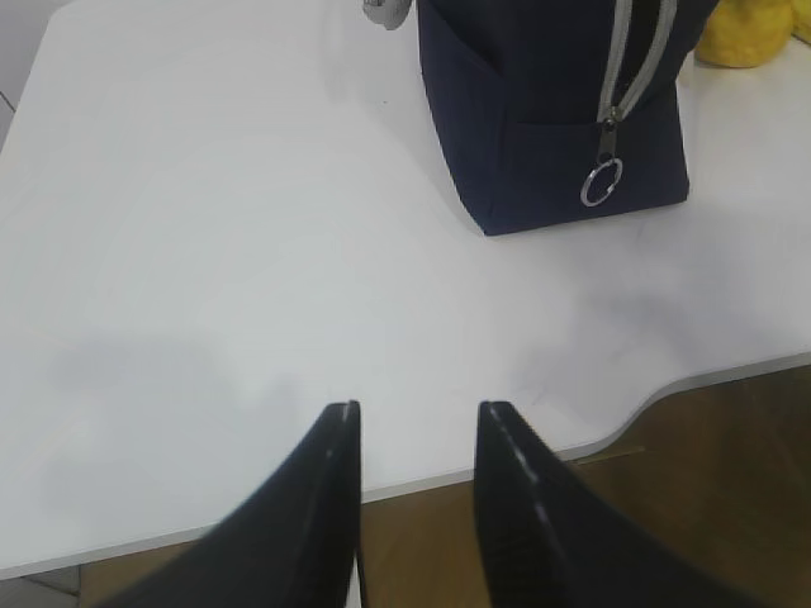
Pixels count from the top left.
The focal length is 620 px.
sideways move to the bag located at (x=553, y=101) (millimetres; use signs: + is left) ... -76
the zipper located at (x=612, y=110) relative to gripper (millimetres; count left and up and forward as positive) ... [-109, 41, 256]
